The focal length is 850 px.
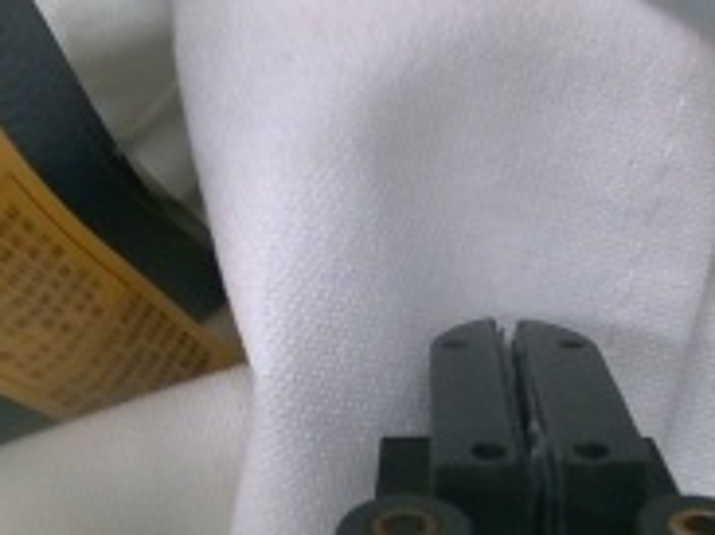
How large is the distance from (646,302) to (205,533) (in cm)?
5.8

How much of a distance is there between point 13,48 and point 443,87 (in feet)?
0.145

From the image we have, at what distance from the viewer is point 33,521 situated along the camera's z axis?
0.290 feet

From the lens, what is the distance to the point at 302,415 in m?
0.092

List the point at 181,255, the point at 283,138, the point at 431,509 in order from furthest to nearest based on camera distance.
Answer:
the point at 181,255
the point at 283,138
the point at 431,509

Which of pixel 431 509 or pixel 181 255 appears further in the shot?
pixel 181 255

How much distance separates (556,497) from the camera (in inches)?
2.92

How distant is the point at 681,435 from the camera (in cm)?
9.8

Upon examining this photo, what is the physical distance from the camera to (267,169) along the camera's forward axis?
9.5cm

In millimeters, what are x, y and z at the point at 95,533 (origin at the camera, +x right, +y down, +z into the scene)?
(-27, 28, 90)

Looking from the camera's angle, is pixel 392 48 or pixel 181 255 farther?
pixel 181 255

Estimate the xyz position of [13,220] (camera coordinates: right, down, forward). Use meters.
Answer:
(-0.035, -0.005, 0.091)

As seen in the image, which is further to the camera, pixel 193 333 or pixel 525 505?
pixel 193 333

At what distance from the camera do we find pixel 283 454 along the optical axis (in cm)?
9.2

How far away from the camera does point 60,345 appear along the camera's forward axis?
0.107 metres

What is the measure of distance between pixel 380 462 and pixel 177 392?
0.083 ft

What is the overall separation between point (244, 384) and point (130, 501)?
1.8cm

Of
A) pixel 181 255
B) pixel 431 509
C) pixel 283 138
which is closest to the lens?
pixel 431 509

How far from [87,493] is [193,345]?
36mm

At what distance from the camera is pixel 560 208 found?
0.339 ft

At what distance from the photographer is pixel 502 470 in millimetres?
74

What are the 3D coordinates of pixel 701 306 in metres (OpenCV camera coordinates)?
(0.042, 0.005, 0.101)
